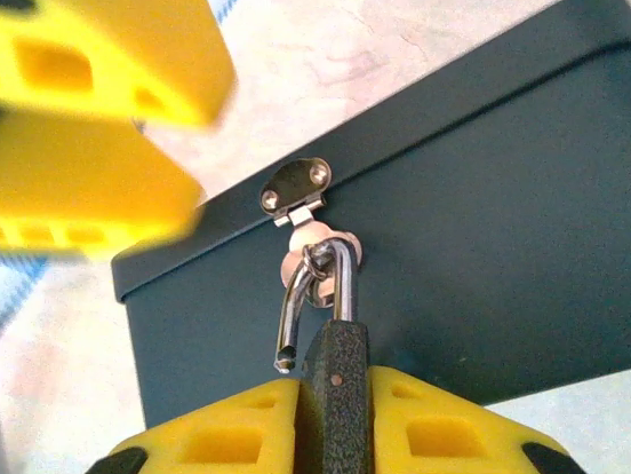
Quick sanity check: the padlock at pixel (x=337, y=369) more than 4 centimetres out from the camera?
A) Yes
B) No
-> A
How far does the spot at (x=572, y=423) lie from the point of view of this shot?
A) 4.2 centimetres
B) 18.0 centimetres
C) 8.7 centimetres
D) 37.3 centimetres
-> B
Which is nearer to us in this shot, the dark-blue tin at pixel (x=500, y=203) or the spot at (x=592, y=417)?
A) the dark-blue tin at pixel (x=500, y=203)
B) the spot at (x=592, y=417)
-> A
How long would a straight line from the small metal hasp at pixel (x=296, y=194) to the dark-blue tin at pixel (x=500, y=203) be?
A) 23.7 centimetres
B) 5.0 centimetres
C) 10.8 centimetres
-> B
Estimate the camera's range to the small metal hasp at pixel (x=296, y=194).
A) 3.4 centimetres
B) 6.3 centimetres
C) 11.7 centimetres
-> C
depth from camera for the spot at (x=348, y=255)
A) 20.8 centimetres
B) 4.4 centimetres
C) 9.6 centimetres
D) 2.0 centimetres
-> C
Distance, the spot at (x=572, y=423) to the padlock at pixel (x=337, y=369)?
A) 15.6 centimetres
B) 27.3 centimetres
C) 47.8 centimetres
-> A
